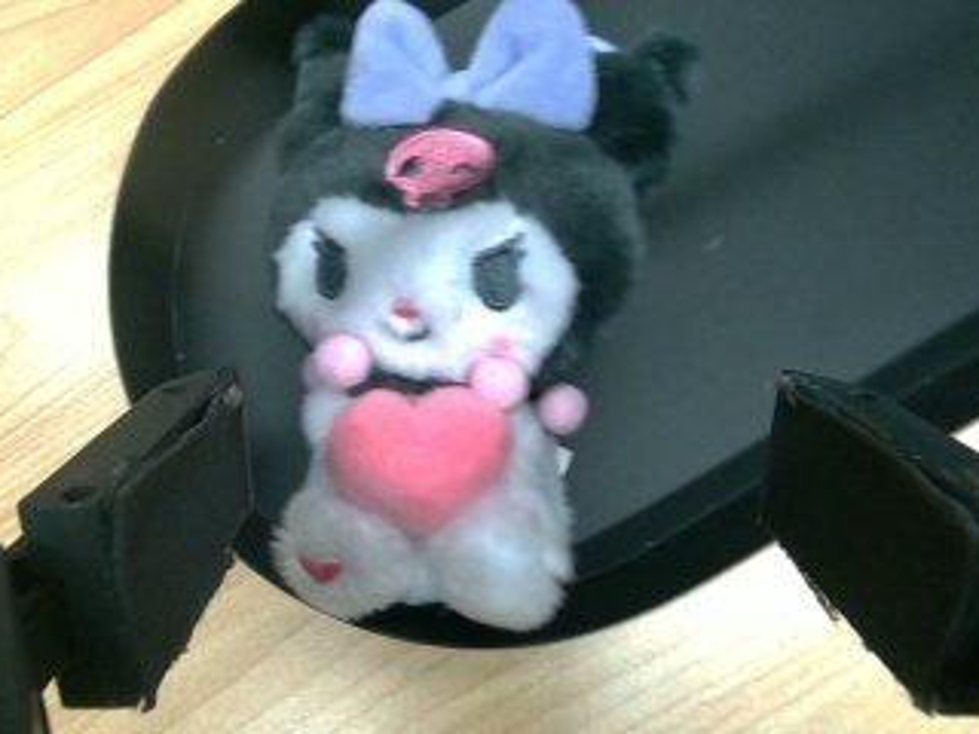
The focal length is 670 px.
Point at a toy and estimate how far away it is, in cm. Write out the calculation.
Position in the image: (469, 175)
Opposite edges: (280, 269), (590, 341)
Size in the image = sqrt((590 - 280)**2 + (341 - 269)**2) = 318 px
Physical size ~ 5.9 cm
Distance from the camera = focal length * physical size / size in the image = 670 * 5.9 / 318 = 12.4 cm
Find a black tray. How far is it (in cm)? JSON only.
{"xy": [870, 218], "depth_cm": 16.7}
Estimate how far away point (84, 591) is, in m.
0.066
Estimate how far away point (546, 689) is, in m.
0.162
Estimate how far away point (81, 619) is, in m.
0.067
